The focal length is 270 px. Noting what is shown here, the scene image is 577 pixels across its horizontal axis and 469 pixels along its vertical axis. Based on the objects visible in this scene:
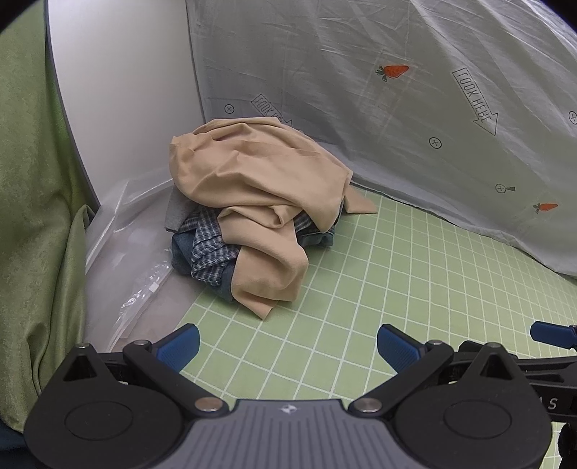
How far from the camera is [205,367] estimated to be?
285 mm

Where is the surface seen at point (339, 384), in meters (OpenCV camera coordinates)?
(0.059, 0.136, 0.282)

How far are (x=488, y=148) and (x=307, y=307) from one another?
493 millimetres

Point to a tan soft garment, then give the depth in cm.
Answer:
[260, 180], 33.9 cm

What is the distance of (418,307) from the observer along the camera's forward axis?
1.202ft

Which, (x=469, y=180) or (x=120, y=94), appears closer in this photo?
(x=120, y=94)

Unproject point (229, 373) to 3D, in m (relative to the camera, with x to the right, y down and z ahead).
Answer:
(-0.066, 0.123, 0.282)

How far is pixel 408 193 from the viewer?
0.565 m

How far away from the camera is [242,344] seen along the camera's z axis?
310 millimetres

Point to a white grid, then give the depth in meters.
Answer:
(396,288), 0.389 meters

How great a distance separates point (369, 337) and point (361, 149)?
43.9 centimetres

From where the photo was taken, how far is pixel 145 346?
9.2 cm

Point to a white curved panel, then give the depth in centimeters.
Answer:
(122, 101), 37.0 centimeters

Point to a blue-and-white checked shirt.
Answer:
(209, 248)

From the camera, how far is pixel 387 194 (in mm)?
584

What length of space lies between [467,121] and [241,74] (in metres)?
0.515

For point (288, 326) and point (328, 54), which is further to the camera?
point (328, 54)

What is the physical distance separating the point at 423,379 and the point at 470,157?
1.905ft

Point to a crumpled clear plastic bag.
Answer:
(126, 260)

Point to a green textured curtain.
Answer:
(32,216)

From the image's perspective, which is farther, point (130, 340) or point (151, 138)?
point (151, 138)

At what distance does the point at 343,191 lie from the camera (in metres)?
0.394

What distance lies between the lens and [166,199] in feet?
1.650
